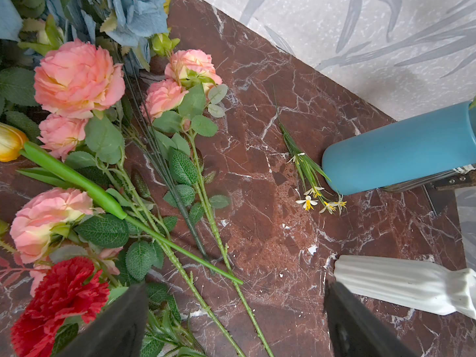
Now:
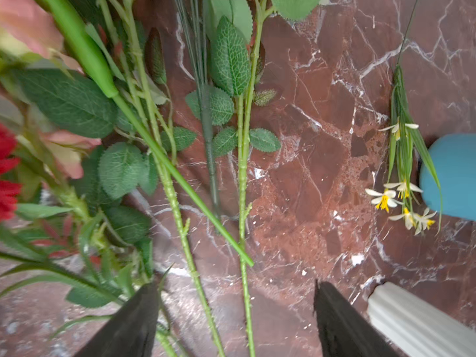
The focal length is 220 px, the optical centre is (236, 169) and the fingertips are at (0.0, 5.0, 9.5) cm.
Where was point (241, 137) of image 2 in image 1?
[205, 205]
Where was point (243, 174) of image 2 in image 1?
[214, 228]
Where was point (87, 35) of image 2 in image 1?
[106, 193]
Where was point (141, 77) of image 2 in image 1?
[137, 199]
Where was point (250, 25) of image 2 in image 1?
[187, 146]
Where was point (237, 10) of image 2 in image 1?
[178, 142]
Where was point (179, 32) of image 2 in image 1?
[148, 163]
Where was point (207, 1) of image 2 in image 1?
[159, 142]
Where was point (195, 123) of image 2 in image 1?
[174, 210]
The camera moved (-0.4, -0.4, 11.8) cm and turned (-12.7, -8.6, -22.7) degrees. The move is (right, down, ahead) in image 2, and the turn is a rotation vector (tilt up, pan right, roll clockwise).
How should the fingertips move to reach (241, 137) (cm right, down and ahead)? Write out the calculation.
Same point in image 1: (205, 205)
Lens distortion: small, but non-square pixels can throw off triangulation
Estimated depth ≈ 19.5 cm
Right of the camera = (x - centre x) · depth / focal length = (241 - 236) · 19.5 / 220 = 0.4 cm
Down from the camera = (y - centre y) · depth / focal length = (137 - 169) · 19.5 / 220 = -2.8 cm
From the fingertips = (right, down, depth) - fingertips = (0.4, -2.8, 19.5) - (0.0, 5.0, 9.5) = (0.4, -7.8, 10.0) cm
Would closing now pinch that exact spot? no
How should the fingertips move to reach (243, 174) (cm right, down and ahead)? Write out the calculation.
Same point in image 1: (214, 228)
Lens distortion: small
With the camera's turn undone = (214, 228) rotated by (12.7, 8.6, 22.7) degrees = (236, 173)
Disparity in x = 236 - 243 = -7 px, too small to triangulate
Estimated depth ≈ 19.9 cm
Right of the camera = (x - centre x) · depth / focal length = (243 - 236) · 19.9 / 220 = 0.6 cm
Down from the camera = (y - centre y) · depth / focal length = (174 - 169) · 19.9 / 220 = 0.5 cm
From the fingertips = (right, down, depth) - fingertips = (0.6, 0.5, 19.9) - (0.0, 5.0, 9.5) = (0.6, -4.5, 10.4) cm
Would closing now pinch that exact spot? no
